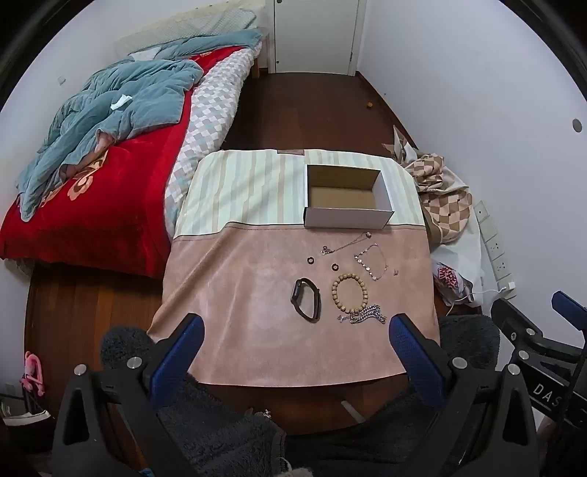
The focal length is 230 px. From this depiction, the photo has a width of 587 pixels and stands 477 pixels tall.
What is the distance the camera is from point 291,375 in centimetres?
34.5

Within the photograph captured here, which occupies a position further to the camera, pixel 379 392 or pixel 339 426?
pixel 379 392

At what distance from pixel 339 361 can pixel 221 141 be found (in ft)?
2.358

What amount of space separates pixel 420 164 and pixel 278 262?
2.579ft

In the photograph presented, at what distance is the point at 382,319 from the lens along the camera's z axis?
0.388 meters

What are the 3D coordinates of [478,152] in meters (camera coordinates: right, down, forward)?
(0.816, -0.431, 0.690)

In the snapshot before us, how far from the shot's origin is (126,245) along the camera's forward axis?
523 mm

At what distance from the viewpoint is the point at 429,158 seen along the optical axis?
81.4cm

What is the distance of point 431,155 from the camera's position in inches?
33.51

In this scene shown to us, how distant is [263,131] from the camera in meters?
1.324

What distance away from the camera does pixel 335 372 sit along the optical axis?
13.70 inches

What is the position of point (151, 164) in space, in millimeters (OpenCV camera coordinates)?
(-391, -229, 483)

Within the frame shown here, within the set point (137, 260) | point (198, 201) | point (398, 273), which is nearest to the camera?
point (398, 273)

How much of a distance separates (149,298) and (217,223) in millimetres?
653

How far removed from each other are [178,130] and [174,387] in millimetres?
737

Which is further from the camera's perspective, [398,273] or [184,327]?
[398,273]

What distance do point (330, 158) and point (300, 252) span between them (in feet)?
0.956

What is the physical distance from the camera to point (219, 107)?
692 mm

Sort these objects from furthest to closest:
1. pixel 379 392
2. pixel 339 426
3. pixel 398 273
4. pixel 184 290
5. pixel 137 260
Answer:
pixel 379 392 > pixel 339 426 > pixel 137 260 > pixel 398 273 > pixel 184 290

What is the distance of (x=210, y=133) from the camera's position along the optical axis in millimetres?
622

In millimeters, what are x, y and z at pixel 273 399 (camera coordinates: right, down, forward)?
(-84, 551, 690)

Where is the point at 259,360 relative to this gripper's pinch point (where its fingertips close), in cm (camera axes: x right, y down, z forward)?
(-6.3, 16.0, 22.3)

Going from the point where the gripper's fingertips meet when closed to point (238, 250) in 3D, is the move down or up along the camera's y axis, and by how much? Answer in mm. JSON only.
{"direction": "up", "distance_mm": 33}

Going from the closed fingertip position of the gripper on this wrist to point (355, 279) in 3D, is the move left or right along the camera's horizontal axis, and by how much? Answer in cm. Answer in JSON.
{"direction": "right", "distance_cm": 11.6}

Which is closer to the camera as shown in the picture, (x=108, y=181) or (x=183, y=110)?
(x=108, y=181)

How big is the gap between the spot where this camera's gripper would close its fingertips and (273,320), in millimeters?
275

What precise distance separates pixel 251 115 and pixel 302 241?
1.394m
